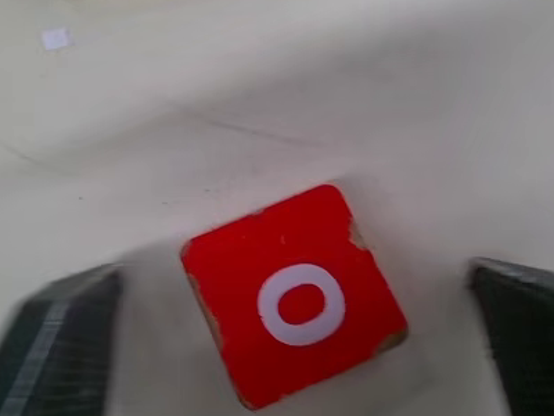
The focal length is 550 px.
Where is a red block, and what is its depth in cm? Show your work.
Position in the image: (294, 294)
Edge pixels: (258, 213), (330, 376)
Apparent size = √((330 - 258)² + (376 - 213)²) = 178 px
Actual size ≈ 3.2 cm
Distance = focal length × actual size / apparent size = 550 × 3.2 / 178 = 9.9 cm
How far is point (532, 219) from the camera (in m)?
0.106
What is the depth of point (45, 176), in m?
0.110
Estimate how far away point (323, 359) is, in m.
0.094
